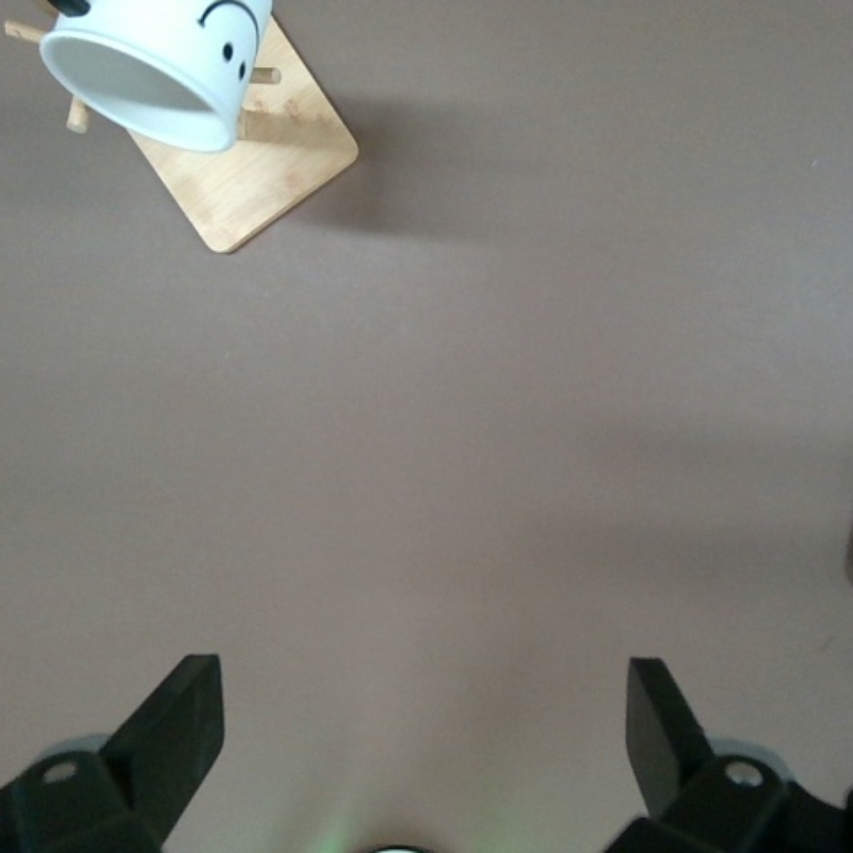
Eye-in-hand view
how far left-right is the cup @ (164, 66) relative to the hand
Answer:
130 mm left
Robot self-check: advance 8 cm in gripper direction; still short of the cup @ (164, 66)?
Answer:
yes
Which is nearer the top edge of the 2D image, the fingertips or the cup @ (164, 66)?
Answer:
the cup @ (164, 66)
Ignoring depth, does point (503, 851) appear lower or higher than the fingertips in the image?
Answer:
lower
